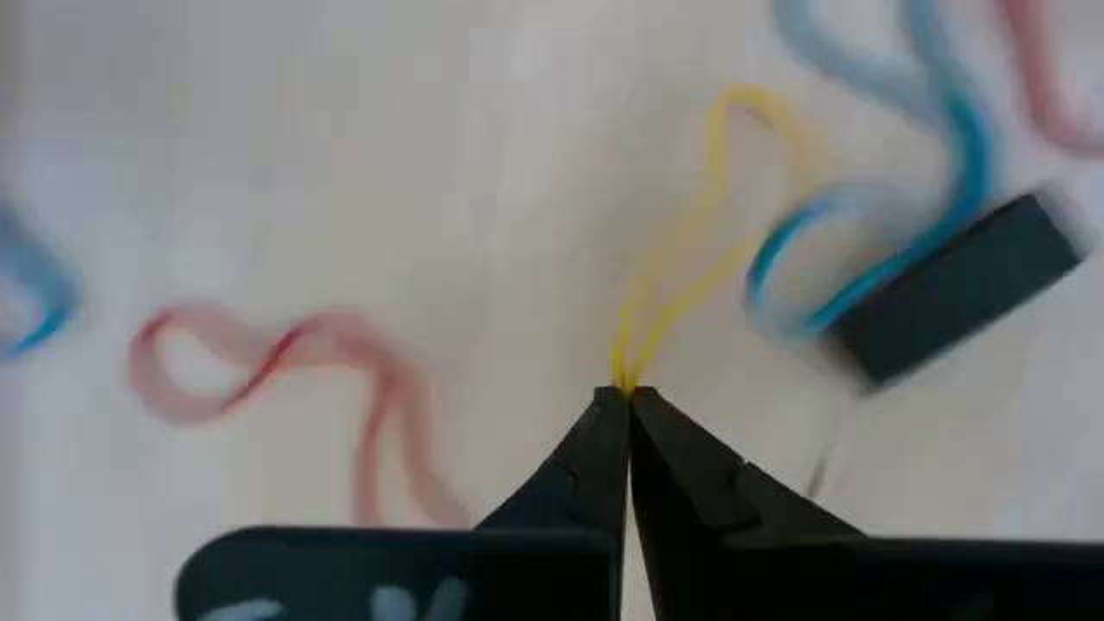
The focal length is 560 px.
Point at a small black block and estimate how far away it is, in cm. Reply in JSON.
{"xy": [1013, 252], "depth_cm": 12.4}
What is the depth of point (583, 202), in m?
0.145
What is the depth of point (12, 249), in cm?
16.3
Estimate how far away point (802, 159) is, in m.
0.138
